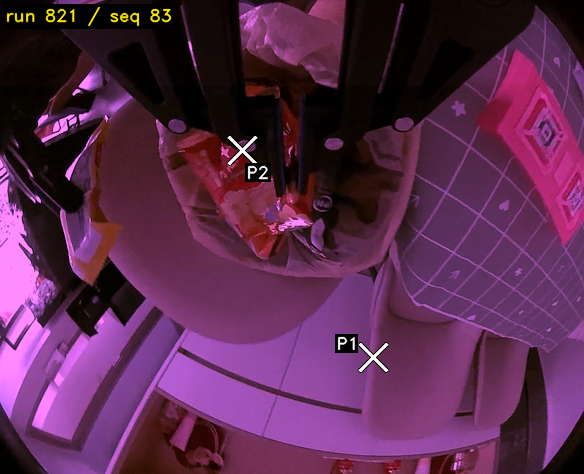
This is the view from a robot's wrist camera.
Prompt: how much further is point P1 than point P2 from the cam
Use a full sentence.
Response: The front-to-back separation from point P2 back to point P1 is 524 mm.

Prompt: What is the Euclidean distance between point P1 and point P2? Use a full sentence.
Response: From point P1 to point P2 it is 711 mm.

